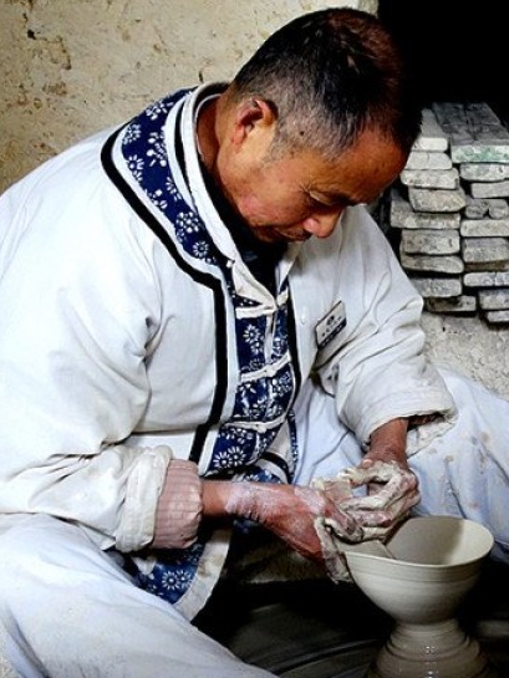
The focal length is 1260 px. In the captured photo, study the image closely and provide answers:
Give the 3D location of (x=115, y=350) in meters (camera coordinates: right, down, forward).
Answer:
(-0.30, 0.02, 2.68)

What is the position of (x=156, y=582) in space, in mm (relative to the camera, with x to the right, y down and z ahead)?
(-227, 561, 2887)

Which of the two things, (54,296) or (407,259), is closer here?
(54,296)

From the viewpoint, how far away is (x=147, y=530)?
8.92 feet

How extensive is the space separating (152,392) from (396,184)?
4.83 ft

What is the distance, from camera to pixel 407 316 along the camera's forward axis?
3.32 m

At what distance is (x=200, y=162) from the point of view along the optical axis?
9.07ft

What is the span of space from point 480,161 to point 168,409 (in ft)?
4.71

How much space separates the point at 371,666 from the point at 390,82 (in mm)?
1303

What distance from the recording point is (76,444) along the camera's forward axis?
267 cm

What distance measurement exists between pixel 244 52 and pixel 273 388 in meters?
1.17

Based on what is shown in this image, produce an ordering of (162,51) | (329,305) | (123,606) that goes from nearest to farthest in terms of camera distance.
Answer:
(123,606) → (329,305) → (162,51)

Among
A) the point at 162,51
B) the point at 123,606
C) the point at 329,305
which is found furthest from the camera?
the point at 162,51

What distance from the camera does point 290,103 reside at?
2.52 metres

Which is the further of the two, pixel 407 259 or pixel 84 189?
pixel 407 259

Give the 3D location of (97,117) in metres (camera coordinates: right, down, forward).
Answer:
(-0.47, -0.66, 3.82)

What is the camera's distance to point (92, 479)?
2.67m

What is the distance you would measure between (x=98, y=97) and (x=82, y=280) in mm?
1306

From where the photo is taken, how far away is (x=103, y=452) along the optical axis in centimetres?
273

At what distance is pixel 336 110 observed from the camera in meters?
2.48

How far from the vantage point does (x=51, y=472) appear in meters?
2.66

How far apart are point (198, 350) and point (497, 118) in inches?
70.2

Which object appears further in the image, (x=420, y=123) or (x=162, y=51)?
(x=162, y=51)
